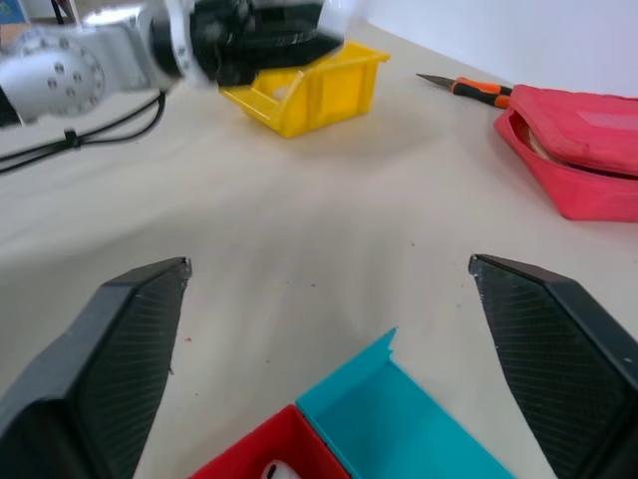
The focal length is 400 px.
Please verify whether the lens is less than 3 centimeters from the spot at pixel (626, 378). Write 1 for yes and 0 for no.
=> 0
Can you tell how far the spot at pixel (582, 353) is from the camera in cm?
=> 6.3 centimeters
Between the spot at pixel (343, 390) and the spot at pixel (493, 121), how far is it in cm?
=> 49.3 centimeters
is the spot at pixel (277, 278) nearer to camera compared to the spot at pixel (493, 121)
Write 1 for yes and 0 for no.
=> 1
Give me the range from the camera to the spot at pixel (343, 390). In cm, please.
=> 21.3 centimeters
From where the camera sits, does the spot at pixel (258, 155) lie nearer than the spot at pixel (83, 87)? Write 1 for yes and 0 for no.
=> 0
